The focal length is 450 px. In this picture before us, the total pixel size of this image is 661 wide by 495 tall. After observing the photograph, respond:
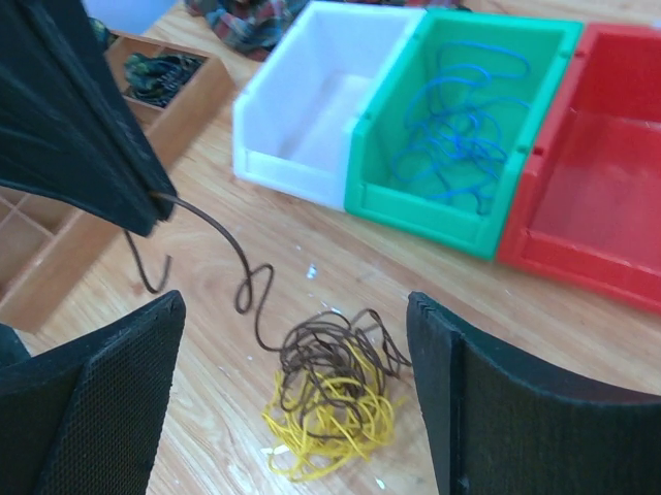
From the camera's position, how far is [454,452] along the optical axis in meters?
0.101

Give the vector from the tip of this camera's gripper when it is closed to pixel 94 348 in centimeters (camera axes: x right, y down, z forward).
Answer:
(-3.8, 0.3, -5.8)

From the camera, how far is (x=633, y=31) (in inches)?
12.16

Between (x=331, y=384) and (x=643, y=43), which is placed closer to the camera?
(x=331, y=384)

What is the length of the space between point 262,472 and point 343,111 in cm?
33.6

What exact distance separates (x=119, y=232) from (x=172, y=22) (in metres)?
0.357

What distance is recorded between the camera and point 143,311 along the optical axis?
0.116 meters

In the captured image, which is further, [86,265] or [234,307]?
[86,265]

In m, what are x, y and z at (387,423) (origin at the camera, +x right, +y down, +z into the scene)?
(0.038, 0.116, 0.294)

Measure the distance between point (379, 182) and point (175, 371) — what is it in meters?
0.234

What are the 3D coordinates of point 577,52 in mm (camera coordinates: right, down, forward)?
(173, -137, 313)

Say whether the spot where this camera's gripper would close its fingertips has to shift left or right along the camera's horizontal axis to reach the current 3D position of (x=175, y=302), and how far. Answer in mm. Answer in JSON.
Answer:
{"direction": "left", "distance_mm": 37}

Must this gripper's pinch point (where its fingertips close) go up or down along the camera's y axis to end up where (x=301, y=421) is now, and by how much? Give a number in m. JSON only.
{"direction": "down", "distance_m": 0.100}

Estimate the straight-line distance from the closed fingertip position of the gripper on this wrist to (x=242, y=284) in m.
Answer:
0.250

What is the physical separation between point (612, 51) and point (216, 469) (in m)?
0.417

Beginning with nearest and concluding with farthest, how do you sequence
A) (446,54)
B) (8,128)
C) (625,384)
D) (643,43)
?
(8,128) < (625,384) < (643,43) < (446,54)

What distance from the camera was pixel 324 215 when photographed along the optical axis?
15.80 inches

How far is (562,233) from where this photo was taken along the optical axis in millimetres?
334

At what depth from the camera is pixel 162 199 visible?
0.139 m

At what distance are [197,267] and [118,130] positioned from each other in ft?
0.984

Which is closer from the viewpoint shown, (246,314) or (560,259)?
(560,259)

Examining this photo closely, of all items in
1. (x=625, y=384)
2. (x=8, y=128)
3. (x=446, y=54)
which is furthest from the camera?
(x=446, y=54)

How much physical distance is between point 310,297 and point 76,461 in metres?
0.288

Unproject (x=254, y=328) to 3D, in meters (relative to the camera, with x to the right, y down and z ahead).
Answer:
(-0.063, 0.067, 0.366)

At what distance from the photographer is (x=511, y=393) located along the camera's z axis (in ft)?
0.240

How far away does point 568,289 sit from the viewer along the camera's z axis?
1.039 ft

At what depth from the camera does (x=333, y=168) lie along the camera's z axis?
42.3cm
